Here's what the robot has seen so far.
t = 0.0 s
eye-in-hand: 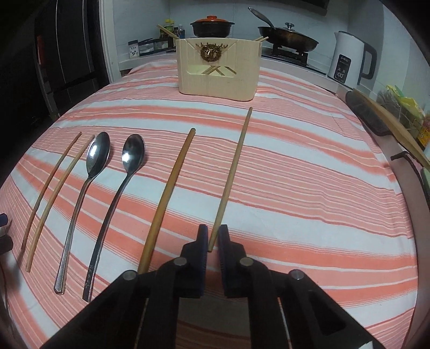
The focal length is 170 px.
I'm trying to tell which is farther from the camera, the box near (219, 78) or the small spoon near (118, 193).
the box
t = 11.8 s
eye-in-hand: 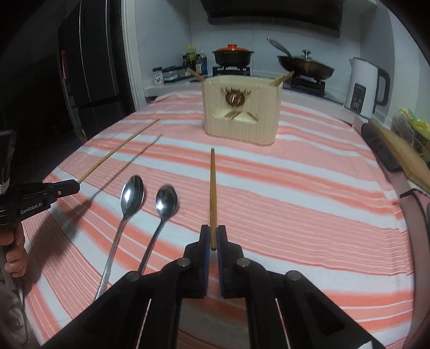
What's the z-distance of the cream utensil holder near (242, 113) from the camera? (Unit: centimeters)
29.5 cm
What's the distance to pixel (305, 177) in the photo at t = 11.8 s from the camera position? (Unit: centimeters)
24.5 cm
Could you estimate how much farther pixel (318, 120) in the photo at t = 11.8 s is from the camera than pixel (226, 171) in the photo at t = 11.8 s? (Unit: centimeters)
17.6 cm
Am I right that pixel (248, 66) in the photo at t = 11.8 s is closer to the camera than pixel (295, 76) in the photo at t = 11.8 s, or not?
no
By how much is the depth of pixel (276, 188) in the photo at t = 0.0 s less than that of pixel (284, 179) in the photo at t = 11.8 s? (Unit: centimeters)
8.9 cm
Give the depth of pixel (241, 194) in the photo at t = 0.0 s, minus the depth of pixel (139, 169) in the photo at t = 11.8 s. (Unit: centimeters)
-13.5 cm
